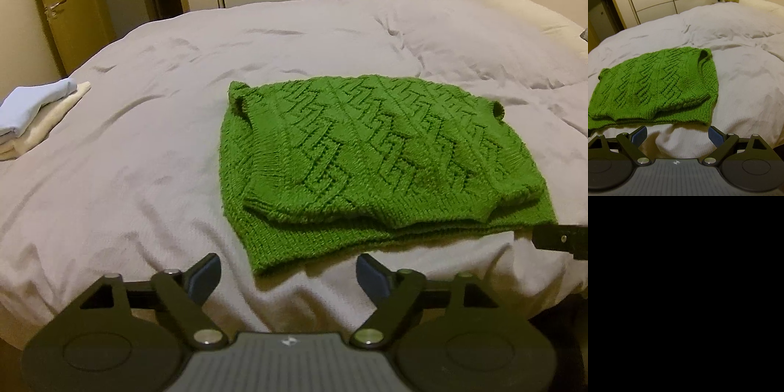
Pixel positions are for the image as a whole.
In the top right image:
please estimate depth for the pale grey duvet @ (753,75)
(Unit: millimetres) Close to 241 millimetres.
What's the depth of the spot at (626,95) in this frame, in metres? Roughly 0.237 metres from the viewpoint.
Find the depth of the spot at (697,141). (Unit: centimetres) About 18.7 centimetres.
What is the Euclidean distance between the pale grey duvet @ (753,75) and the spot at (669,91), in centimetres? I get 20.9 centimetres.
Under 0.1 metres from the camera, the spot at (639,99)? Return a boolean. false
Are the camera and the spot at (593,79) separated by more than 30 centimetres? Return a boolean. true
